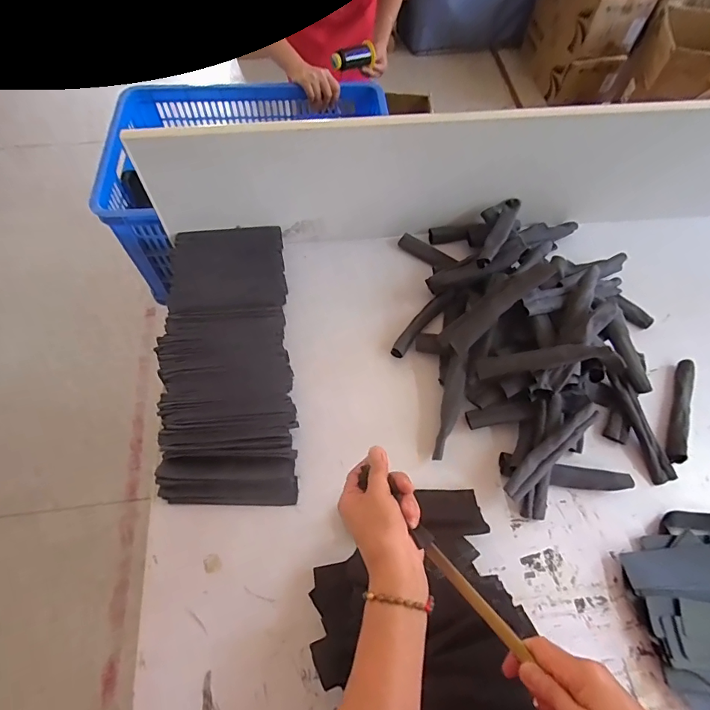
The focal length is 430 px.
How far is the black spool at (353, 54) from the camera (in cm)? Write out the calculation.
Endpoints: (331, 61), (375, 53)
True span ≈ 12.2 cm
Apparent span = √((375 − 331)² + (61 − 53)²) = 45 px
Depth = focal length × true span / apparent span = 430 × 12.2 / 45 = 116.6 cm
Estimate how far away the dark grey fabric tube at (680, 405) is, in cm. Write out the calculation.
Endpoints: (685, 359), (675, 464)
True span ≈ 17.3 cm
Apparent span = √((685 − 675)² + (464 − 359)²) = 105 px
Depth = focal length × true span / apparent span = 430 × 17.3 / 105 = 70.8 cm
